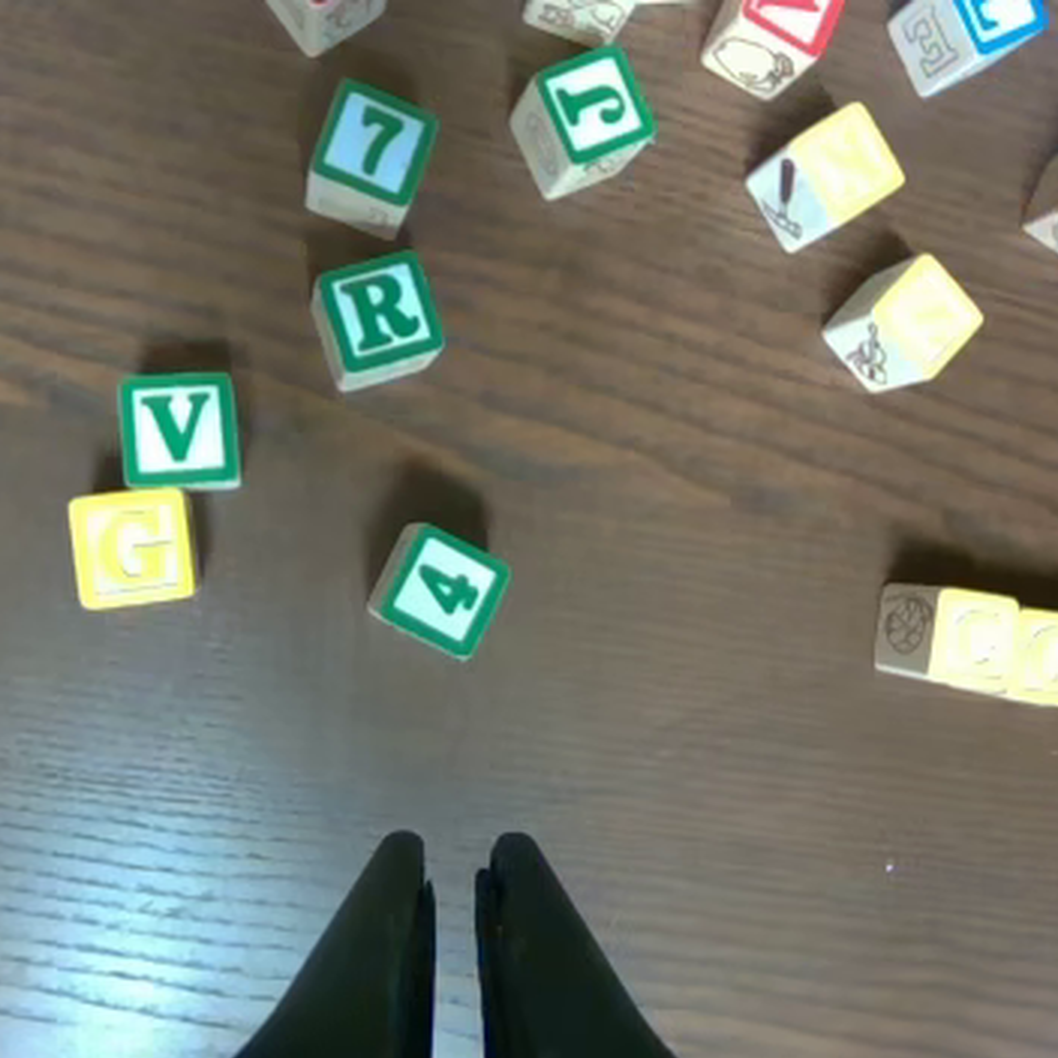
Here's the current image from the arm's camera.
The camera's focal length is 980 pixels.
the plain yellow block at (124, 524) width estimate (centimeters): 3.1
the plain yellow block at (124, 524) depth value (centimeters): 26.3
